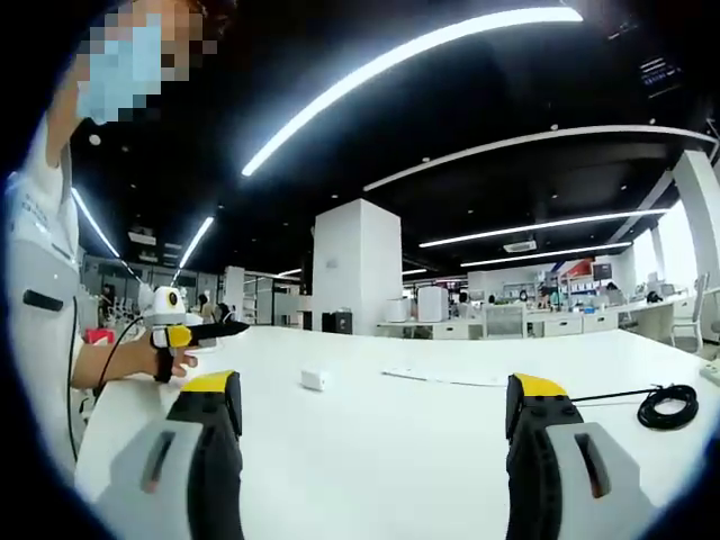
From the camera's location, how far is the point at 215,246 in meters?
5.096

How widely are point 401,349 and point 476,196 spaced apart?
3497mm

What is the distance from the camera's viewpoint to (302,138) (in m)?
2.347

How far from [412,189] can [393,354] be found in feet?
10.510

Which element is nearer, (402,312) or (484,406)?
(484,406)

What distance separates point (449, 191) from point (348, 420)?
12.293ft

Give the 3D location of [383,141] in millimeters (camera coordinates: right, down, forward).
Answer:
(109, -1554, 2468)

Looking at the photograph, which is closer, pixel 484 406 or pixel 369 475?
pixel 369 475

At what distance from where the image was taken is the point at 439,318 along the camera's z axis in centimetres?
257.9

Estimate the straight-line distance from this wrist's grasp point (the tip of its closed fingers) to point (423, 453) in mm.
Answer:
134

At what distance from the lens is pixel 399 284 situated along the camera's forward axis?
3954mm

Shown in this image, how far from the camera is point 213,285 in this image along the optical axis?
18.171 feet

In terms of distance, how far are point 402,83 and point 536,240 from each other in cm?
518.1

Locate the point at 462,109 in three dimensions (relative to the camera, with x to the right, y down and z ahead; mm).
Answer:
(910, -1682, 1877)

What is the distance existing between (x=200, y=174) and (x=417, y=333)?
13.093 feet

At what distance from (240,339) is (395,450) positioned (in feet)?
3.332

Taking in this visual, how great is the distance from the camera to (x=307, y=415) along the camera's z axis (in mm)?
272

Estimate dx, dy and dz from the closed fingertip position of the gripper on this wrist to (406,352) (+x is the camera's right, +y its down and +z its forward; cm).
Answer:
(10.0, 21.0, 64.4)

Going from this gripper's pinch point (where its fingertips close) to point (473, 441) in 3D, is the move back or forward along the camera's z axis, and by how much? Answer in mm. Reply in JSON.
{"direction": "forward", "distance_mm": 60}

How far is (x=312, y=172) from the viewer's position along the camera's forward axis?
3016 mm

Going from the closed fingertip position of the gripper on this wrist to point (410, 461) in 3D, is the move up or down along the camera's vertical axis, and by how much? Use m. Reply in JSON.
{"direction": "down", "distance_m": 0.117}

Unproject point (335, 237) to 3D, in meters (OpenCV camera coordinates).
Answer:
(-0.601, -0.580, 3.728)

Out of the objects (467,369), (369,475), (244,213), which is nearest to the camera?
(369,475)

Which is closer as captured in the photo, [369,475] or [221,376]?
[221,376]

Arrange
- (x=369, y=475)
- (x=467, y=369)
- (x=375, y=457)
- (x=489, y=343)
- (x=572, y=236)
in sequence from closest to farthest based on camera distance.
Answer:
(x=369, y=475) < (x=375, y=457) < (x=467, y=369) < (x=489, y=343) < (x=572, y=236)

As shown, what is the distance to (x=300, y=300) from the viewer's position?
4129 mm

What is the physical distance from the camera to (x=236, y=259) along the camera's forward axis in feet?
18.001
